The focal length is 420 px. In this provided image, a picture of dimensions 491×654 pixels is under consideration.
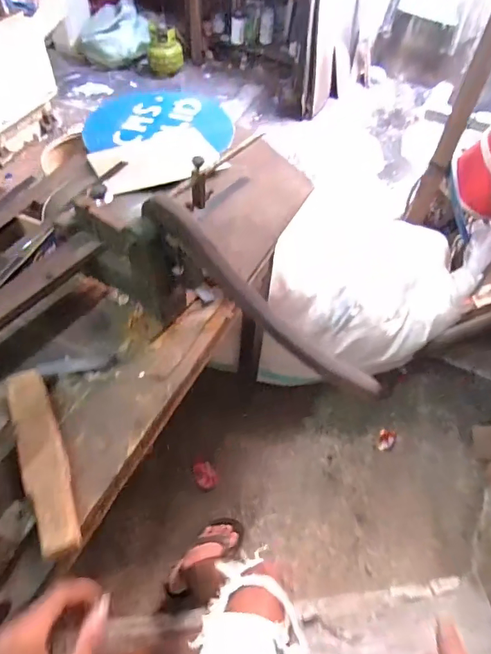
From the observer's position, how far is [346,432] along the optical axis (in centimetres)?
152.5

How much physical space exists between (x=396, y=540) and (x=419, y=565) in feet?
0.288

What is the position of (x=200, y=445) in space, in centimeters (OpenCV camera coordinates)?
(-14.9, 39.1, 139.4)

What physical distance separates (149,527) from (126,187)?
0.946 meters

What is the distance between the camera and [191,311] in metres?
0.812

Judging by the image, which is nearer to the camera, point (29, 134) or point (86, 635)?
point (86, 635)

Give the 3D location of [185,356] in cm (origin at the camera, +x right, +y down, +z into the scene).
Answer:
(-10.7, 5.2, 75.6)

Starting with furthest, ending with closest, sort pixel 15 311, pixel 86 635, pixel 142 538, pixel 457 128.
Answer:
pixel 457 128 > pixel 142 538 > pixel 15 311 > pixel 86 635

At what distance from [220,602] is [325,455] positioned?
33.60 inches

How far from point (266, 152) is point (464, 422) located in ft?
3.970

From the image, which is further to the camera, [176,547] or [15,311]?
[176,547]

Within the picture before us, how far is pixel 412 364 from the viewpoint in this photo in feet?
5.767

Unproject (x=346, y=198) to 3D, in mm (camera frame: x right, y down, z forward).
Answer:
(532, -674, 2223)

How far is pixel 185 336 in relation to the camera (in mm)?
774

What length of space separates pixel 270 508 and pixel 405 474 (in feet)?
1.591

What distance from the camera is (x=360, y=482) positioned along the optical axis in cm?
142.8

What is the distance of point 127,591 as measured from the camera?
1163 mm

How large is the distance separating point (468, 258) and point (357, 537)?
3.226 feet

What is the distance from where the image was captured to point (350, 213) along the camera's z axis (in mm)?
1910

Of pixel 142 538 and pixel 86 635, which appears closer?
pixel 86 635

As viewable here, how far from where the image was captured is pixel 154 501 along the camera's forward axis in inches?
50.00

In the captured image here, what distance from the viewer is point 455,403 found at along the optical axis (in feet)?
5.262

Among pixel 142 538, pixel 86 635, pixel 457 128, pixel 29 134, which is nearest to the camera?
pixel 86 635
